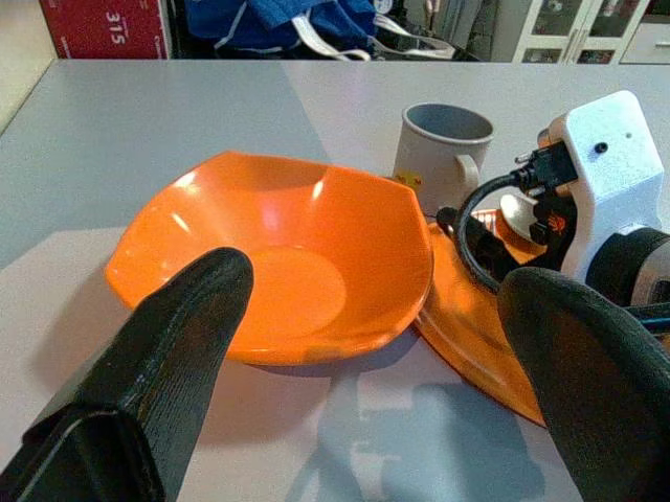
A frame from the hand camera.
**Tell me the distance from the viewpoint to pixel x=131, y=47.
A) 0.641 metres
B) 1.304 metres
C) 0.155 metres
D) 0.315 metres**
A

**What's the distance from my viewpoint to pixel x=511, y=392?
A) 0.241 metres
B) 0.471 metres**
A

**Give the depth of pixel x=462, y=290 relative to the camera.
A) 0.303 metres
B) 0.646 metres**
A

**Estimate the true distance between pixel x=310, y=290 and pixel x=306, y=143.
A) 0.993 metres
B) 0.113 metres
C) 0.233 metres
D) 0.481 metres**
C

